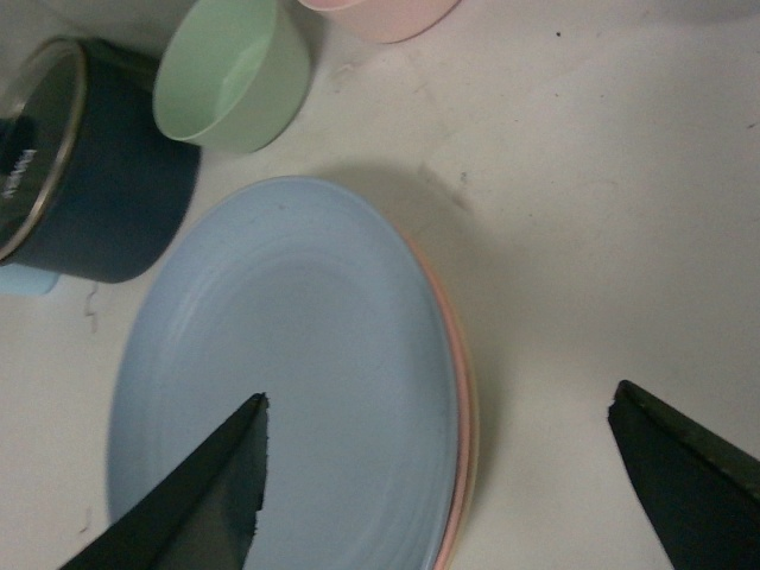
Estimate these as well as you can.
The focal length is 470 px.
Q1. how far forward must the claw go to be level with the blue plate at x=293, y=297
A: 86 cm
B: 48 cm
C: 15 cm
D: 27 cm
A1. C: 15 cm

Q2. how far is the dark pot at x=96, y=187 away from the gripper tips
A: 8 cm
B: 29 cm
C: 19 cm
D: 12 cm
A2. B: 29 cm

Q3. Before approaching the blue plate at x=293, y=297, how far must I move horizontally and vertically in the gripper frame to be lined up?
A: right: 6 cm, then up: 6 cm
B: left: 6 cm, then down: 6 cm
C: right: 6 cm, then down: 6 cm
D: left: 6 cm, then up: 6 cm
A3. B: left: 6 cm, then down: 6 cm

